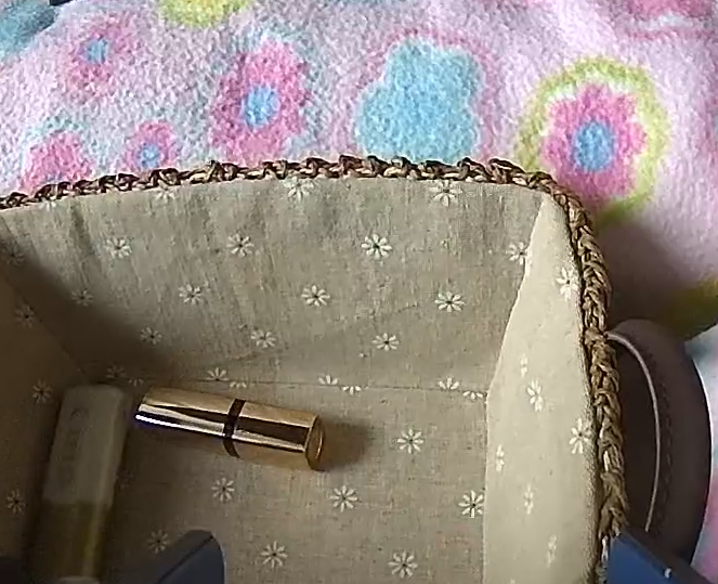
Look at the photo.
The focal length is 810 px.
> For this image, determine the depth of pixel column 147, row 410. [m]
0.299 m
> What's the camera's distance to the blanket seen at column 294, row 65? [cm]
28.7 cm
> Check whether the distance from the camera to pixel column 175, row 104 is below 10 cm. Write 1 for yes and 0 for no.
0
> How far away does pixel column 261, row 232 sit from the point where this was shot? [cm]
26.5 cm
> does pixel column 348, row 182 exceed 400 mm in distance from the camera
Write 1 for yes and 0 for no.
0
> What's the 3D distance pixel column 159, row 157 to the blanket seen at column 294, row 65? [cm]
5.9 cm
